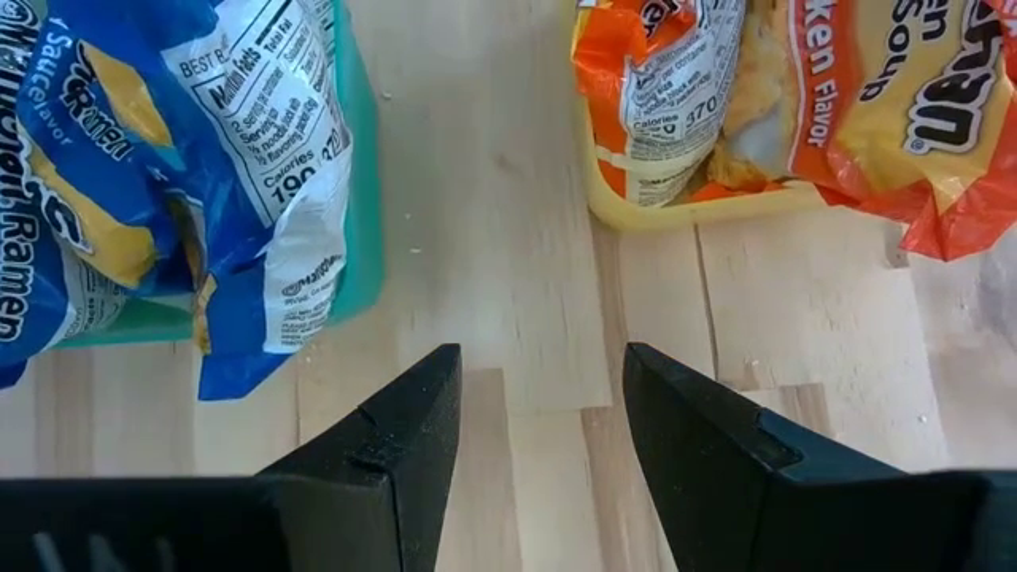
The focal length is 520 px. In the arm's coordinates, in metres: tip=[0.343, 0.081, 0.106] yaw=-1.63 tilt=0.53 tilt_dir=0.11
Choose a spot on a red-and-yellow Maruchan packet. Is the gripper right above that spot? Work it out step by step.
Red-and-yellow Maruchan packet: pixel (887, 119)
Where the gripper would land: (559, 374)
Offset right in the image ≈ 0.082 m
Offset up in the image ≈ 0.061 m
Image right, in the arm's axes = (cos(yaw), sin(yaw)) = (cos(-1.63), sin(-1.63)) = (-0.059, -0.998)
Image up, in the arm's axes = (-sin(yaw), cos(yaw)) = (0.998, -0.059)
Move = offset right × image right + offset up × image up = 0.082 × (-0.059, -0.998) + 0.061 × (0.998, -0.059) = (0.056, -0.085) m
New position = tip + move = (0.343, 0.081) + (0.056, -0.085) = (0.399, -0.004) m
Distance to move = √(0.056² + (-0.085)²) = 0.102 m
Lined up (within 0.02 m)? 0.102 ≥ 0.02, so no
